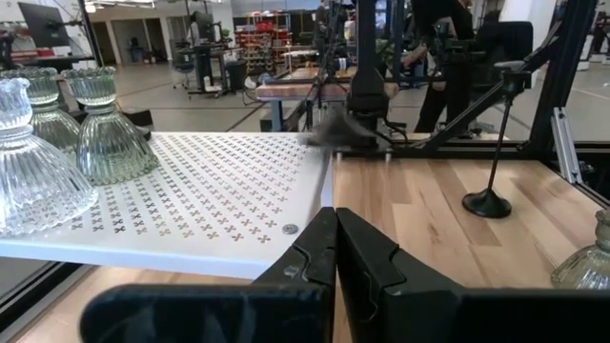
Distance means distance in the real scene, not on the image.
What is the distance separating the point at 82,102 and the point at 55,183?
0.248 feet

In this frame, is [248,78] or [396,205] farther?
[248,78]

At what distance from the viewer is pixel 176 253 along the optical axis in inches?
6.73

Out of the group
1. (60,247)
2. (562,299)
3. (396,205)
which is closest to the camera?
(562,299)

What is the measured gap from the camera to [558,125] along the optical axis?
0.572 meters

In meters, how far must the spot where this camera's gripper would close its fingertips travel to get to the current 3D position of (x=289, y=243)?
0.072

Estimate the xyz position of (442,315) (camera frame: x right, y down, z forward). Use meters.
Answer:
(0.017, 0.017, 0.038)

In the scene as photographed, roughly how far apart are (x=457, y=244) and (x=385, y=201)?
13.7cm

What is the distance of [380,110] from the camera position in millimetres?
658

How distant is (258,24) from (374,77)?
4256 mm

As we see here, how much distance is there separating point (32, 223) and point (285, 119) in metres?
1.723

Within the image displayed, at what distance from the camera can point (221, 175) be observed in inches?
10.45

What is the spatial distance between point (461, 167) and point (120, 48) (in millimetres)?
5502

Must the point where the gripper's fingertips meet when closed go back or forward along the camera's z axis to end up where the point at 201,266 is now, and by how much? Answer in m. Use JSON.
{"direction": "forward", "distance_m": 0.059}

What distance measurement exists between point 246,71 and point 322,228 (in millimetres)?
5098

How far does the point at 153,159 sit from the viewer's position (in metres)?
0.296

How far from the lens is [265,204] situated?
0.219 metres

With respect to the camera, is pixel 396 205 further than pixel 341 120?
Yes

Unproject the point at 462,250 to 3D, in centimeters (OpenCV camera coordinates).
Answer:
(19.9, 9.7, 39.3)

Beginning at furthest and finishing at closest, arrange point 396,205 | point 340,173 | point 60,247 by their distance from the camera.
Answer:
point 340,173, point 396,205, point 60,247

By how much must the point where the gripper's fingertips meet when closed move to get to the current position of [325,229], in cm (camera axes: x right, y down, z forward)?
(-0.5, -0.4, -2.4)

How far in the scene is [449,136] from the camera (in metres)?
0.652

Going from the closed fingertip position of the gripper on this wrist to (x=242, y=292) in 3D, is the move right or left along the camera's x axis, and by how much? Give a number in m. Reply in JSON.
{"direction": "left", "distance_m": 0.018}

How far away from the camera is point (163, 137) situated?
37.6 cm

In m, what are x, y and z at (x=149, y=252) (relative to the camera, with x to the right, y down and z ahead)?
(-0.089, 0.044, 0.173)

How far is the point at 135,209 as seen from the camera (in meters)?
0.219

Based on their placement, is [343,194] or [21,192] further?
[343,194]
